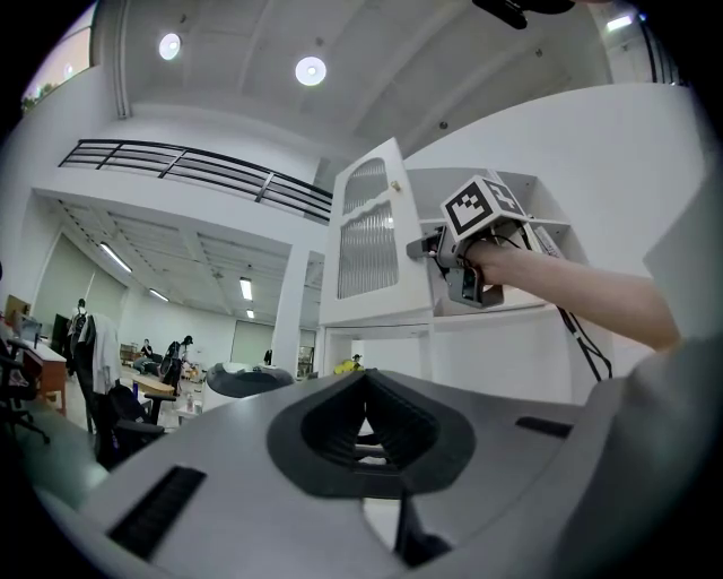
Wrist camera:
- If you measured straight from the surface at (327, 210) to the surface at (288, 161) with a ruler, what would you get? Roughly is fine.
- Roughly 1.4 metres.
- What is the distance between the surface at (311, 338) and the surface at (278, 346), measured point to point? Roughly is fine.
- About 5.2 metres.
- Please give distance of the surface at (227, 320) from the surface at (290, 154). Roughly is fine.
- It's about 5.4 metres.
